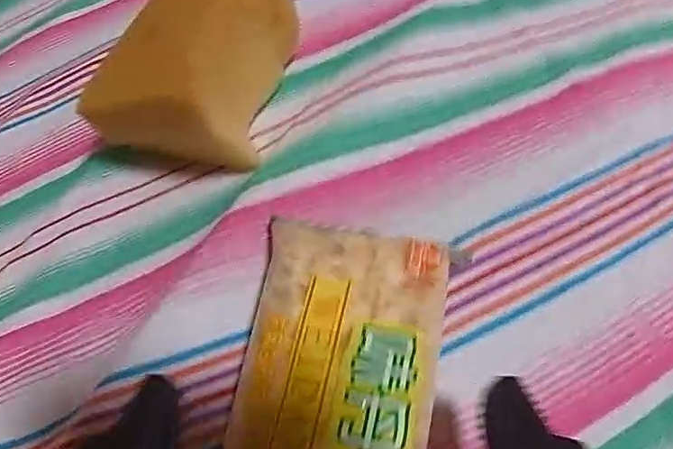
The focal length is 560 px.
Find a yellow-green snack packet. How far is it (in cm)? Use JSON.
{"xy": [333, 417], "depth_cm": 12.6}
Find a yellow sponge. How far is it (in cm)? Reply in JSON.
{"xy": [194, 75], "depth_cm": 15.8}
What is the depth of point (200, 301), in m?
0.170
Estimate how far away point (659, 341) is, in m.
0.144
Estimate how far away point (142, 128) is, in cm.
17.6
